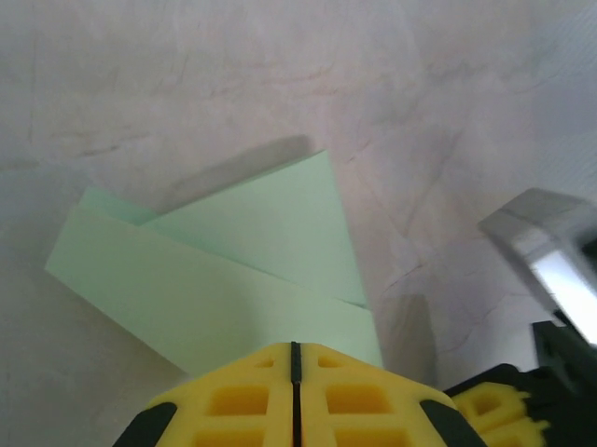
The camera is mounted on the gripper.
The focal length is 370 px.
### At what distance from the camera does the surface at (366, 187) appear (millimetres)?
135

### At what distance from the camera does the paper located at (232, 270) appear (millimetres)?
98

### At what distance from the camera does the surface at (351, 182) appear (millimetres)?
130

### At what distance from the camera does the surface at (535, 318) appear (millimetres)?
227

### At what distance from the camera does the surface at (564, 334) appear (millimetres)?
142

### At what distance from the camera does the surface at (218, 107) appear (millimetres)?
100

